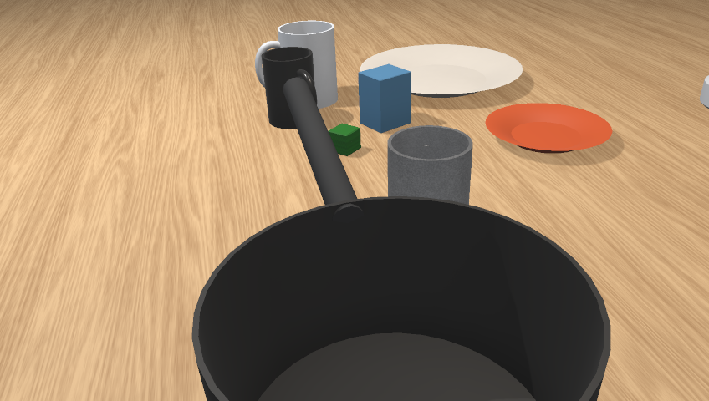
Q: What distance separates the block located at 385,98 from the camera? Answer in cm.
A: 73.7
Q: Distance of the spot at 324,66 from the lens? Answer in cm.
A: 81.6
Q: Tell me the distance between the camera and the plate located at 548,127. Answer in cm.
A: 74.4
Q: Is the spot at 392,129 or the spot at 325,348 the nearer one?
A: spot at 325,348
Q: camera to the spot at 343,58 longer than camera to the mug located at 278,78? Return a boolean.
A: true
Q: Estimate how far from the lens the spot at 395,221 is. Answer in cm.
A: 39.1
